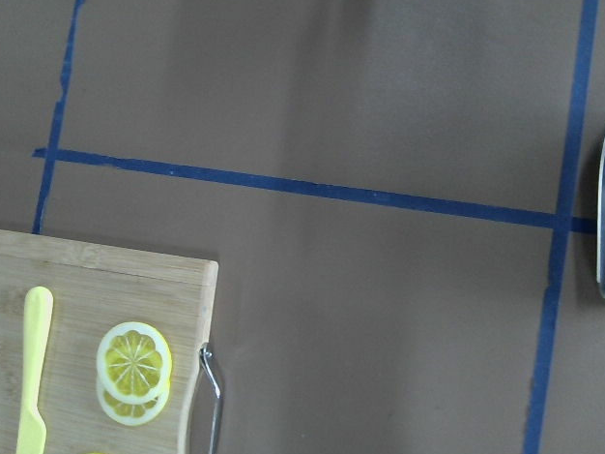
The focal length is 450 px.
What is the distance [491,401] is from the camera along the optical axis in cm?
30.5

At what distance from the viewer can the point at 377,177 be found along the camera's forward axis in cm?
32.9

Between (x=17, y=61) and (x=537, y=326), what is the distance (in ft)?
1.556

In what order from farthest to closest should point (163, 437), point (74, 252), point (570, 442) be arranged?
point (74, 252) → point (163, 437) → point (570, 442)

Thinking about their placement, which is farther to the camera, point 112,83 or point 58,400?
point 112,83

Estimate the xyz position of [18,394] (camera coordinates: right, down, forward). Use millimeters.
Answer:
(-225, 133, 353)

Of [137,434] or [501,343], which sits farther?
[137,434]

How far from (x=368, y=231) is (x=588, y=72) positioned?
0.186 m

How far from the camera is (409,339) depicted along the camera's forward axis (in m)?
0.318

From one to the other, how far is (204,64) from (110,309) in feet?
0.677

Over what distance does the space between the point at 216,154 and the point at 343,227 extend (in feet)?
0.382

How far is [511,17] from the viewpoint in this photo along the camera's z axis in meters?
0.318

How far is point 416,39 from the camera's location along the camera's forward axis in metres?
0.330

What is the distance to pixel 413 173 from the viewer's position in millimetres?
324

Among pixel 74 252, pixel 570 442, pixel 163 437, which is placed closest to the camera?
pixel 570 442

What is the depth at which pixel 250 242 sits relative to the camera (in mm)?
344

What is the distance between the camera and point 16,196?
0.387 meters

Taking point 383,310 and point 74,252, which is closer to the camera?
point 383,310

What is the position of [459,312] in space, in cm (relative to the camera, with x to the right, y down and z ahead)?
(11.0, 6.0, 31.3)

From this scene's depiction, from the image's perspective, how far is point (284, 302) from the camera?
336mm

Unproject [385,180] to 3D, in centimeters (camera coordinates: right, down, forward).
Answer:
(6.1, -3.4, 32.8)

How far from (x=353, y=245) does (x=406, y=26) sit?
167 mm

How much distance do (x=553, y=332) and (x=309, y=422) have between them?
18.1 centimetres
